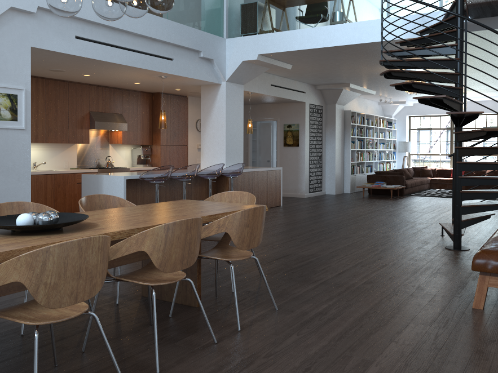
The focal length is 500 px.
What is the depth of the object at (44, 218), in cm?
301.7
